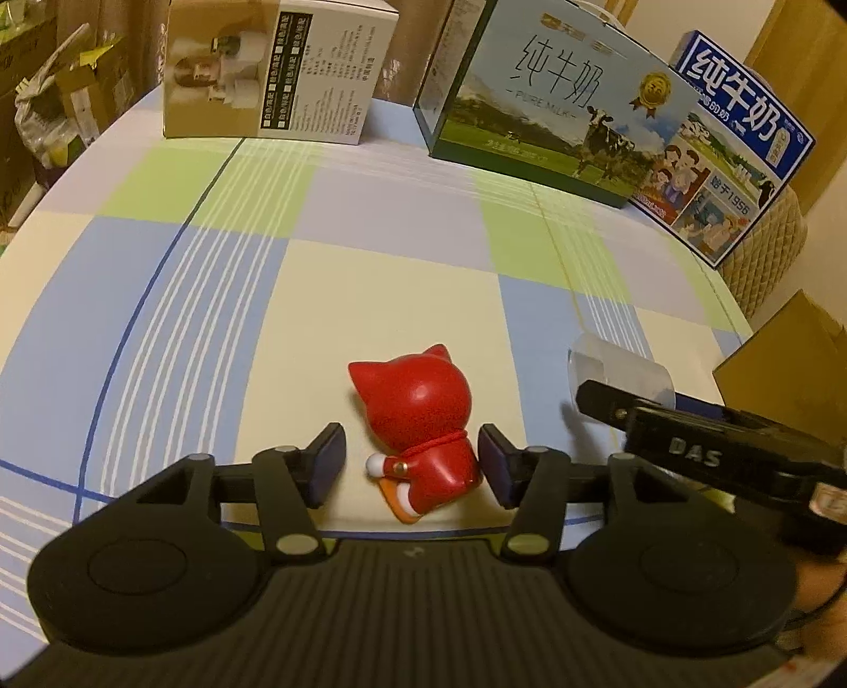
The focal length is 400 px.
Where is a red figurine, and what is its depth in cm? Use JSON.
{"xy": [416, 397], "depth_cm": 14.1}
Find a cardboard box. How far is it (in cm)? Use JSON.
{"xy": [295, 68], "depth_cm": 24.9}
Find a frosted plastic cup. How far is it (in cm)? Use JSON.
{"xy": [598, 359], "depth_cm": 21.7}
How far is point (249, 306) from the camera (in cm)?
19.9
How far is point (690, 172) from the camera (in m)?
0.40
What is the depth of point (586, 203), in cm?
41.3
